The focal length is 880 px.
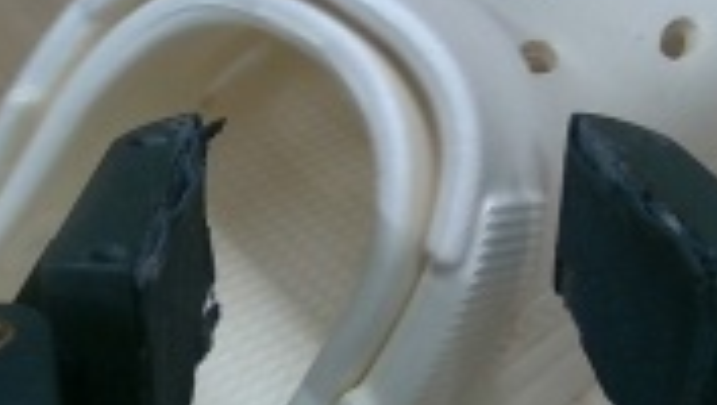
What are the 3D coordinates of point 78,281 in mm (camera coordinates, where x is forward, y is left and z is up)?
(70, 22, -6)

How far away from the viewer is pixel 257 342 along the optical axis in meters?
0.201

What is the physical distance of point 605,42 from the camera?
0.478 ft

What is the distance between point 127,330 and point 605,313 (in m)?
0.047

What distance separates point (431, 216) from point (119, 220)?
0.128 feet

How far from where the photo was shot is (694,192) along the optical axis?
0.082m

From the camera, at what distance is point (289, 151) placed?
8.70 inches

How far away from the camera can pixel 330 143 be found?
220 mm

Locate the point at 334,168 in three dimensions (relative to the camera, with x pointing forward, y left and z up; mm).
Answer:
(217, 6, 9)

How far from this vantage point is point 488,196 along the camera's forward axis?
4.04 inches

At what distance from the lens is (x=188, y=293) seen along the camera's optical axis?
0.085 metres

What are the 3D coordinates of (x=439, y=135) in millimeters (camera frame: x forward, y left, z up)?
(109, -10, 8)

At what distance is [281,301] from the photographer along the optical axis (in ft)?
0.669

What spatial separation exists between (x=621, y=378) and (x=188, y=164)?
47 mm

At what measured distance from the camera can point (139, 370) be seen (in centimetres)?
7.1
